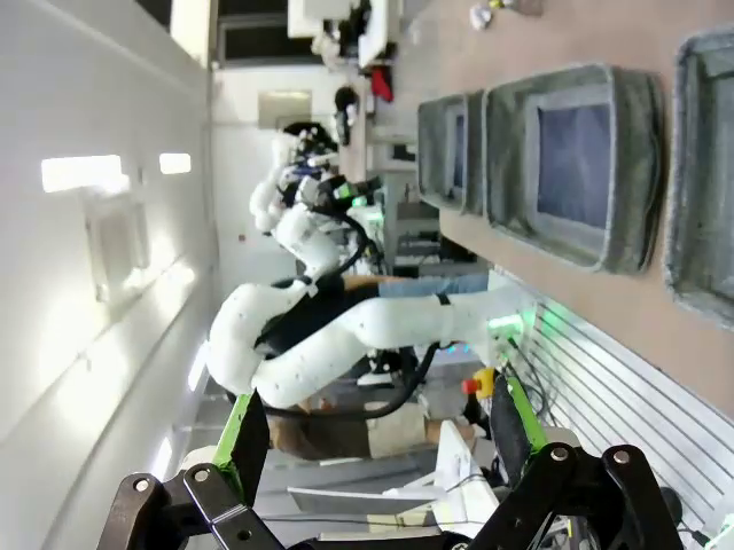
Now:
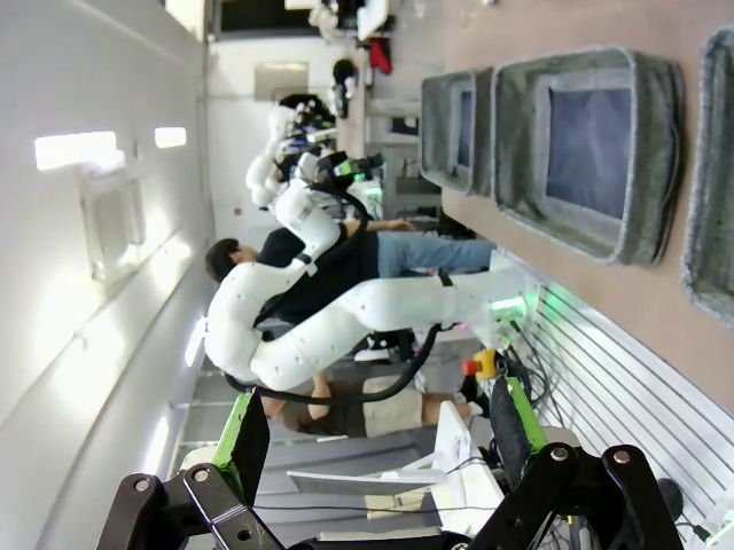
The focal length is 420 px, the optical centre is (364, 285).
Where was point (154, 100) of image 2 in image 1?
[159, 125]
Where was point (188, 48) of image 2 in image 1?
[193, 75]
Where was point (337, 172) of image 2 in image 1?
[336, 195]
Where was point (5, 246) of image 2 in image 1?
[11, 265]
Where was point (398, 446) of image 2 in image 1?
[402, 470]
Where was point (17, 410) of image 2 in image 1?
[20, 427]
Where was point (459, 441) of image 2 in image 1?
[459, 459]
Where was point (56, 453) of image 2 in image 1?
[58, 471]
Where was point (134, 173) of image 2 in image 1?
[139, 198]
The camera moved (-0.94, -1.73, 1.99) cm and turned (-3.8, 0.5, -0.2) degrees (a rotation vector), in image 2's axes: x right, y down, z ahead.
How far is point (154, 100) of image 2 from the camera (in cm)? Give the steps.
In image 1: (159, 125)
Lens distortion: too large to triangulate
Estimated depth ~ 342.7 cm
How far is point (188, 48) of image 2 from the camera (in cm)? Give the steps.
In image 1: (193, 75)
Lens distortion: too large to triangulate
Estimated depth ~ 439.1 cm
